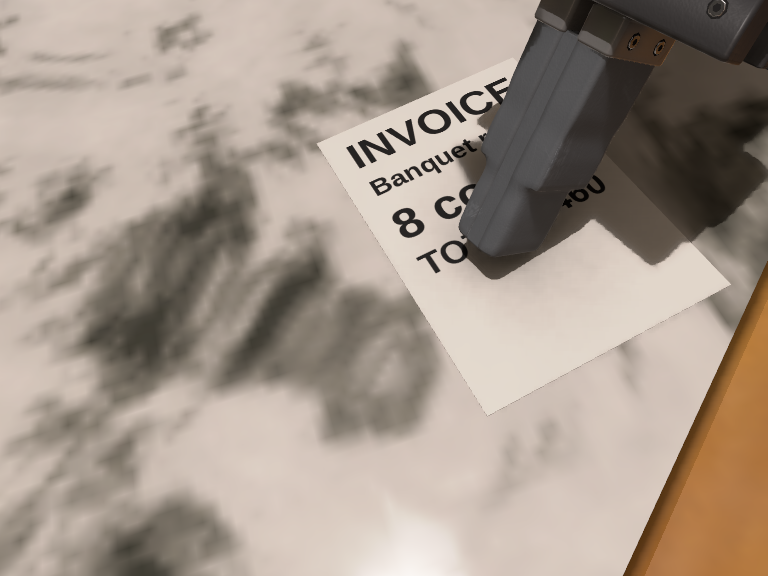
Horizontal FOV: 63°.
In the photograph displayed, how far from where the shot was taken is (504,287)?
0.755 ft

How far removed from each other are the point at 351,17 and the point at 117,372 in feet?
0.672

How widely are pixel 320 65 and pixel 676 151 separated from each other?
164 millimetres

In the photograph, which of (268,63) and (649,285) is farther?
(268,63)

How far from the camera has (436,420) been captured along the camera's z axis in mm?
208

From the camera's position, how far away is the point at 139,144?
0.284 m

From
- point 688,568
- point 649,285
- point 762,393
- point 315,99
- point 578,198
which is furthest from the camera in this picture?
point 315,99

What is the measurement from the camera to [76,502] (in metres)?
0.205

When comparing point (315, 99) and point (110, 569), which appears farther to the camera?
point (315, 99)

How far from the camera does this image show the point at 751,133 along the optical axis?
0.256 m

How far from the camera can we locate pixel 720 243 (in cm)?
23.2

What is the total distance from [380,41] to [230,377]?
0.180 meters

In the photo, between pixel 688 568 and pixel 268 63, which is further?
pixel 268 63

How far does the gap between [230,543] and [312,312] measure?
8.2cm

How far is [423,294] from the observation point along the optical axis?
0.760 ft

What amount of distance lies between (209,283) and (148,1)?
18.9 cm

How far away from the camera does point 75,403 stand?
0.223 m

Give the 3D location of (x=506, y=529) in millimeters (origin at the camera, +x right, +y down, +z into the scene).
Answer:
(37, 73, 189)

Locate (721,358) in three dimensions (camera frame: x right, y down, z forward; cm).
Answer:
(11.3, 2.3, 21.0)

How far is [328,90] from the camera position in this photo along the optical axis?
0.955 ft

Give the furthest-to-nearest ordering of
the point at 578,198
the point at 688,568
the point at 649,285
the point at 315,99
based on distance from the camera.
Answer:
the point at 315,99 → the point at 578,198 → the point at 649,285 → the point at 688,568

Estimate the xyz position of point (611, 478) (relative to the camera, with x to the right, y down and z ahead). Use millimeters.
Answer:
(70, 59, 194)
